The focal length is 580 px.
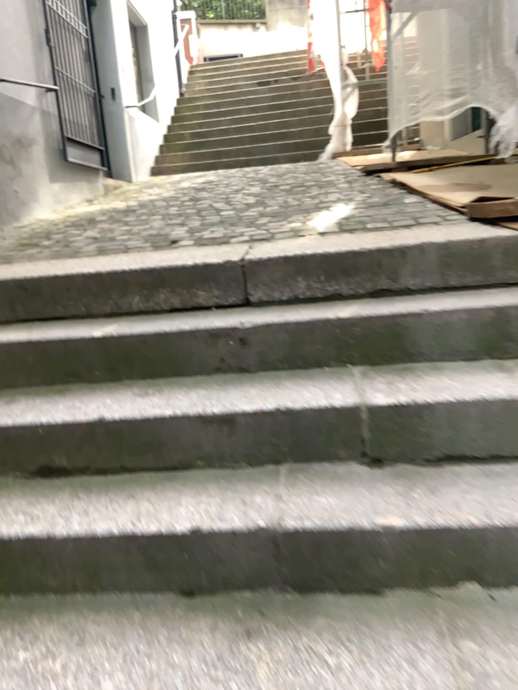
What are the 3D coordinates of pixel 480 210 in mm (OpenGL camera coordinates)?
(807, 462, -2107)

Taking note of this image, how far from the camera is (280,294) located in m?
1.97

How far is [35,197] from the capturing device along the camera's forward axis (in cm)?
394

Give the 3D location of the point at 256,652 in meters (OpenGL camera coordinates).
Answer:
(0.00, -0.61, -1.12)

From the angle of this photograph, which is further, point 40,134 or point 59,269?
point 40,134

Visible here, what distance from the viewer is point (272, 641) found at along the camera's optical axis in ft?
3.76

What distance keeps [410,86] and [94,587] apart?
3512mm

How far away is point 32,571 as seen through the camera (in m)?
1.35

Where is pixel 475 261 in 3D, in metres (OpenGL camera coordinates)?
(0.73, 0.25, -1.95)

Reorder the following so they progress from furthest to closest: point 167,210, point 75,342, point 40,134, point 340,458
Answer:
1. point 40,134
2. point 167,210
3. point 75,342
4. point 340,458

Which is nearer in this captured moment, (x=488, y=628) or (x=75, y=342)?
(x=488, y=628)

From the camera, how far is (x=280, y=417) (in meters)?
1.51

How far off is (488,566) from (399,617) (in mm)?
214

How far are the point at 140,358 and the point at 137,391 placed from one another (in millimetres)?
106

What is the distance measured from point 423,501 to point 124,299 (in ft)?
4.03

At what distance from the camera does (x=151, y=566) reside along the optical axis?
132 centimetres

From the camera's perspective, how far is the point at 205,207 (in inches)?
136

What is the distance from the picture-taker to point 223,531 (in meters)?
1.25

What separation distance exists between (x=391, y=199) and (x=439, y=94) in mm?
568

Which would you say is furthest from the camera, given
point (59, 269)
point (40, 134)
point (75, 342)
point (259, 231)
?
point (40, 134)

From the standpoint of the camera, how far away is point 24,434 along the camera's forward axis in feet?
5.22

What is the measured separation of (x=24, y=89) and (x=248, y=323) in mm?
3051

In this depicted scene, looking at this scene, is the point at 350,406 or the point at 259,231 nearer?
the point at 350,406
